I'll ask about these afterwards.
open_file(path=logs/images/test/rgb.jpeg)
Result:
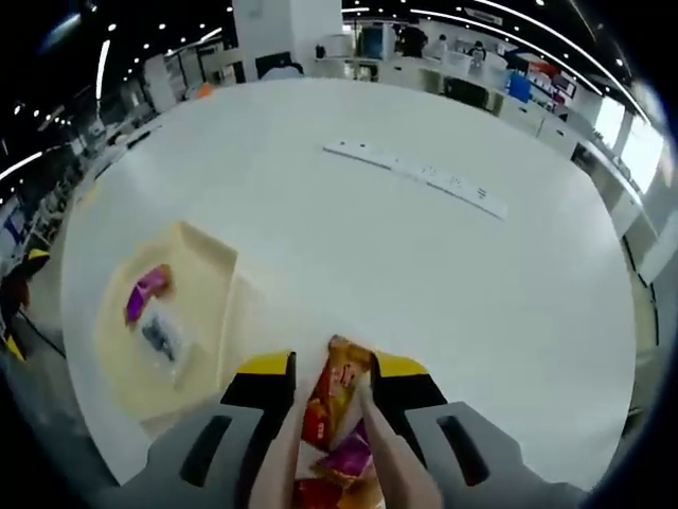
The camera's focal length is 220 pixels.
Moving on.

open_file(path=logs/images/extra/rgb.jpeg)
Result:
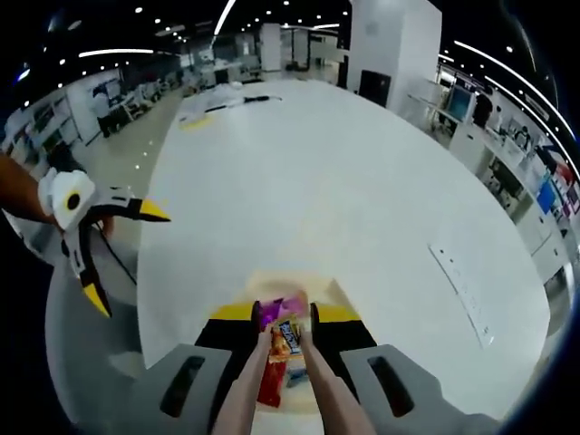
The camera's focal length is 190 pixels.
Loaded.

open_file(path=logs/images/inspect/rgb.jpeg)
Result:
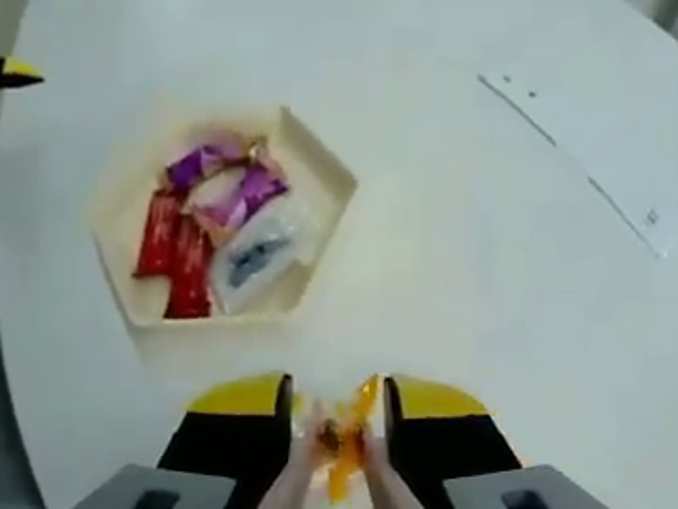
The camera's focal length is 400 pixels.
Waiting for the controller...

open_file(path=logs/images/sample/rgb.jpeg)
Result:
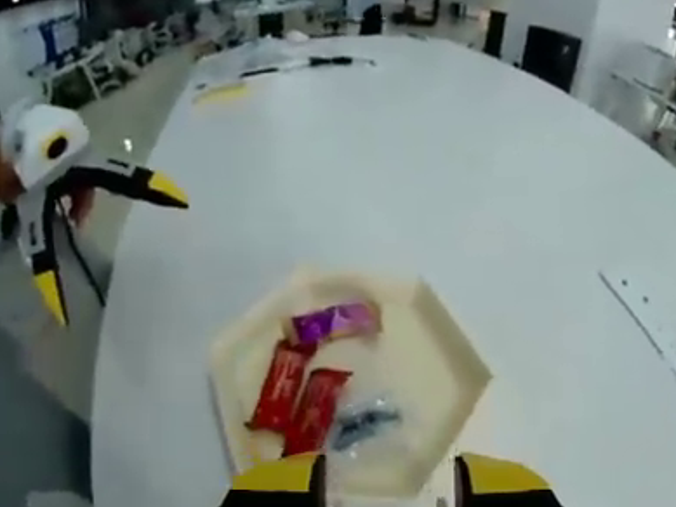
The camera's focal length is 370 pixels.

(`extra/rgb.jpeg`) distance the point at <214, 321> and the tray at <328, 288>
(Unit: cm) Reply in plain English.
About 21.8 centimetres.
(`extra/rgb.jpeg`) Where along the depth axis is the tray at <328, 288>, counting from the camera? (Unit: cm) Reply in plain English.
It's roughly 26.6 centimetres from the lens.
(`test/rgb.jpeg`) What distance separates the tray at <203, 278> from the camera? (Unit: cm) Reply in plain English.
I'd estimate 19.8 centimetres.
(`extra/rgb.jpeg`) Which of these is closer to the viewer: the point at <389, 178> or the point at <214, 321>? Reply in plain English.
The point at <214, 321> sits closer.
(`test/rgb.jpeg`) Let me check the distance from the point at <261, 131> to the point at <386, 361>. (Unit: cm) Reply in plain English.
49.1 centimetres or so.
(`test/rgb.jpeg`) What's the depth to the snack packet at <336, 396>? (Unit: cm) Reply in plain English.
13.3 centimetres from the camera.
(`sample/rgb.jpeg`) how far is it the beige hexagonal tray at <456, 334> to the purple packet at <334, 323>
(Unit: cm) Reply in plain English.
approx 10.3 centimetres
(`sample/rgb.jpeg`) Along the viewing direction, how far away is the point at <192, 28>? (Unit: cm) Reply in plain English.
Close to 545.9 centimetres.
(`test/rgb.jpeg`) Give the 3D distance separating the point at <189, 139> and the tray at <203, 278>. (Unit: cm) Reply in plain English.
Best guess: 51.7 centimetres.
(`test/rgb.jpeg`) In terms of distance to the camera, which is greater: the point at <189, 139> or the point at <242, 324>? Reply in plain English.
That would be the point at <189, 139>.
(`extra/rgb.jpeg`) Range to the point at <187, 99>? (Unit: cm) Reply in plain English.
It's about 110.6 centimetres away.
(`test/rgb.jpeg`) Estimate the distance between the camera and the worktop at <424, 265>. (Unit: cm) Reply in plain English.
About 20.3 centimetres.
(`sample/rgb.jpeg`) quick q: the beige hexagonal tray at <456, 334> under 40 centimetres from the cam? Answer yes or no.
yes
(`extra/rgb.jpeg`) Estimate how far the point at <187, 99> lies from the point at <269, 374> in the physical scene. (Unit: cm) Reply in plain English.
Roughly 161.9 centimetres in a straight line.
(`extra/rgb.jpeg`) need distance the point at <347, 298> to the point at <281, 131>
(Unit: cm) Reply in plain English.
I get 57.3 centimetres.
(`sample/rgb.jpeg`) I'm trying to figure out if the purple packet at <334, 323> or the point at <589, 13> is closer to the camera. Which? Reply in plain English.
That's the purple packet at <334, 323>.
